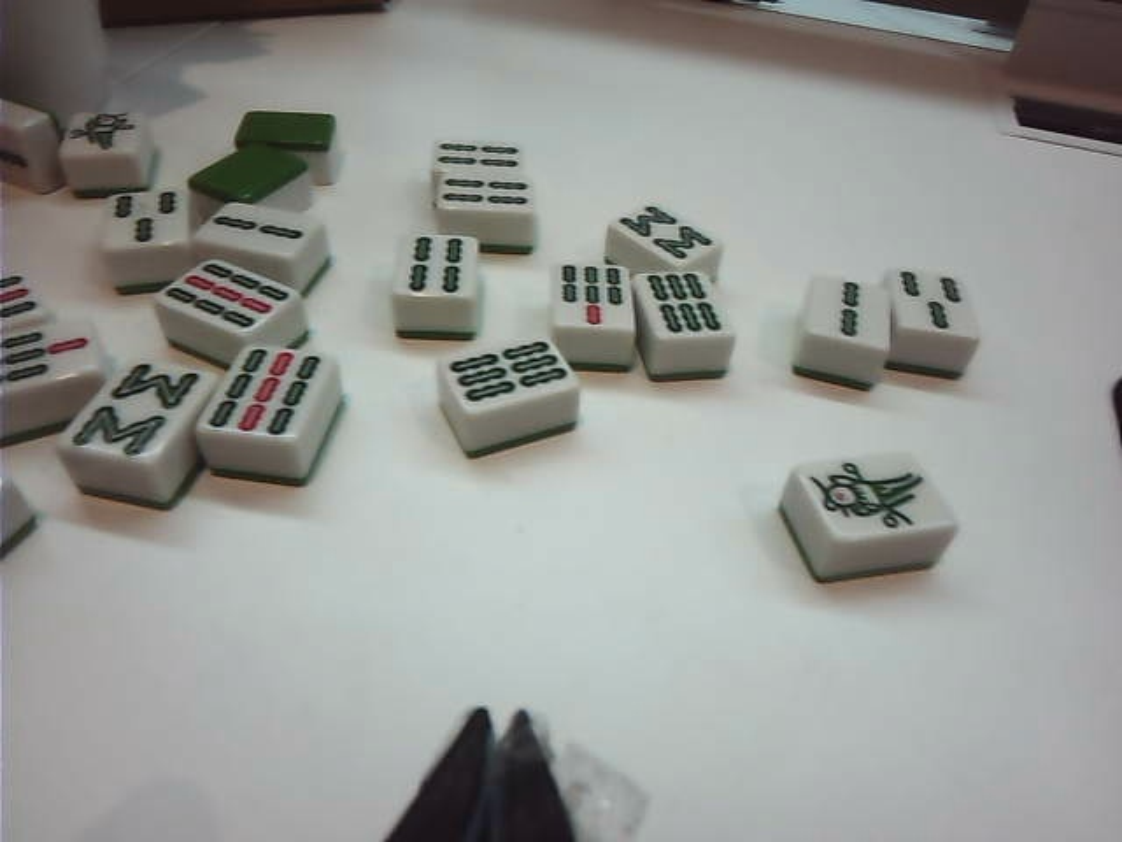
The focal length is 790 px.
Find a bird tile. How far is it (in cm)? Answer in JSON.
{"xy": [868, 514], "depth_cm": 24.6}
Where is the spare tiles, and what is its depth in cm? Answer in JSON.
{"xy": [507, 388], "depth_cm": 27.5}
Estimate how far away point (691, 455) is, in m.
0.289
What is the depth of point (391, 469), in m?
0.274
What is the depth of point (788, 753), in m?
0.213
